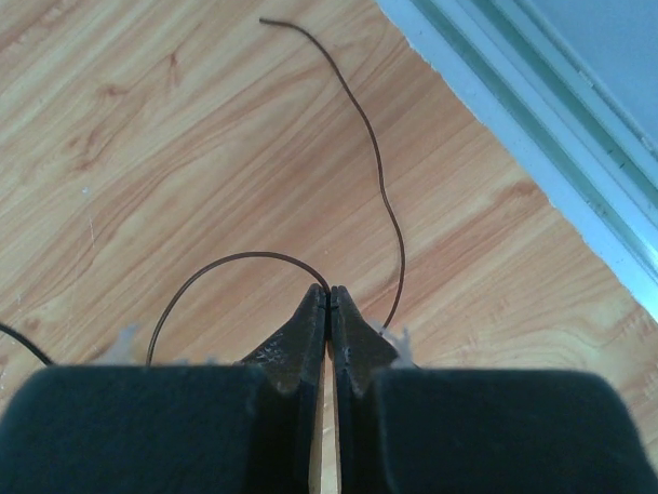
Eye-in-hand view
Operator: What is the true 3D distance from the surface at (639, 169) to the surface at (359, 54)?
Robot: 179 millimeters
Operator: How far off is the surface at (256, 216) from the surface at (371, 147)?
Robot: 70 millimeters
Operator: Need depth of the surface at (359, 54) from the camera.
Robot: 216 millimeters
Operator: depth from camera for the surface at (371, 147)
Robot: 215 millimeters
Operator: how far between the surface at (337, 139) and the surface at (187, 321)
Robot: 126 millimeters
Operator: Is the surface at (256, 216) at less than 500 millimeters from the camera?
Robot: yes
